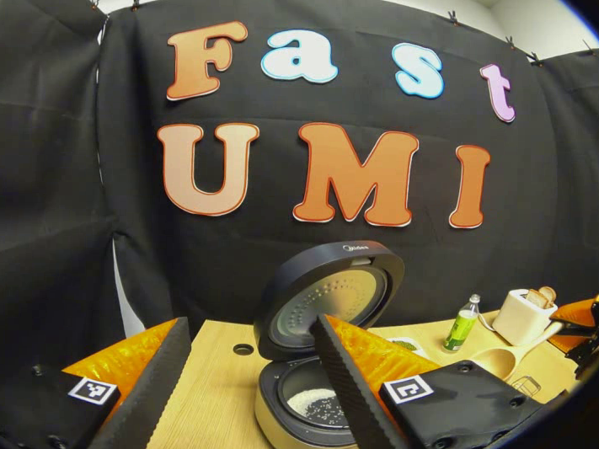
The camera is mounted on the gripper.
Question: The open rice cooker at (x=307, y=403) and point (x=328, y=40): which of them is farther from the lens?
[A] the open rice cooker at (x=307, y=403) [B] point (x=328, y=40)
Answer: B

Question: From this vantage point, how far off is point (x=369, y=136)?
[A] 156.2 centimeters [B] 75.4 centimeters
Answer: B

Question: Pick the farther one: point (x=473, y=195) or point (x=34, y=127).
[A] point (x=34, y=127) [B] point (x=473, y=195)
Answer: B

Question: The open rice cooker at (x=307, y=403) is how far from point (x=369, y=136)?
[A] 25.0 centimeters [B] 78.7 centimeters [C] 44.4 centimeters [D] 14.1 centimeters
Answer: B

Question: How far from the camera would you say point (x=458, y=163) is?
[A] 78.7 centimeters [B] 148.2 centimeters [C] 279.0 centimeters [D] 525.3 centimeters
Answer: A

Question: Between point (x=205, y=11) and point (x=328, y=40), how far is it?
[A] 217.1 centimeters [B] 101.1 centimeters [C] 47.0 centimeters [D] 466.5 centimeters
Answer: C

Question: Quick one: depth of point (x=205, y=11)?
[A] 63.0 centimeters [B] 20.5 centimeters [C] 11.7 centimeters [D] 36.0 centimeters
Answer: A

